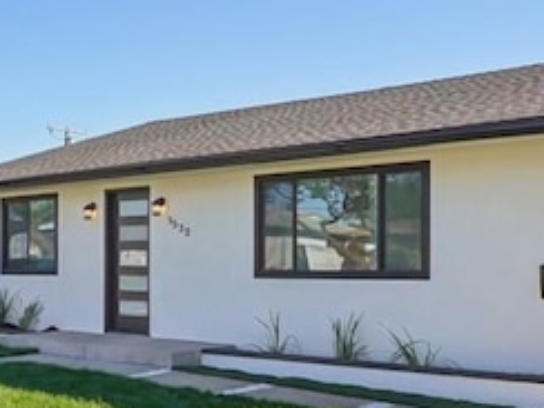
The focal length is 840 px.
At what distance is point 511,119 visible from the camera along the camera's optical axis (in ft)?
26.1

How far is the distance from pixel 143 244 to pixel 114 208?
0.81 meters

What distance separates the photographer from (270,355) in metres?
9.49

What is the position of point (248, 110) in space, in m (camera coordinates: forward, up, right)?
(14.76, 1.62, -0.40)

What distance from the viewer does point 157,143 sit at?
13.2 metres

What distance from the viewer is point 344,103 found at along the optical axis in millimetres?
12527

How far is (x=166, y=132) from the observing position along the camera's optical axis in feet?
48.1

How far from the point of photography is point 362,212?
31.4ft

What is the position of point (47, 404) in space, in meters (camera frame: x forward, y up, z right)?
(7.22, -1.72, -1.92)

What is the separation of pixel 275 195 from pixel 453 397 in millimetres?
3549

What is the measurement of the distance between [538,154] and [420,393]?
263 cm

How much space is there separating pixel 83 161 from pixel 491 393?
7676 millimetres

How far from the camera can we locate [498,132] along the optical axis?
26.0 ft

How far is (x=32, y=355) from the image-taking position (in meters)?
11.2

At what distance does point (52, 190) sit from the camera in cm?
1332

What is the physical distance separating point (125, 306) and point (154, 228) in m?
1.30

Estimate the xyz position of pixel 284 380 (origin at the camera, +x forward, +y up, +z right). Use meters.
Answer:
(8.89, -1.88, 0.13)
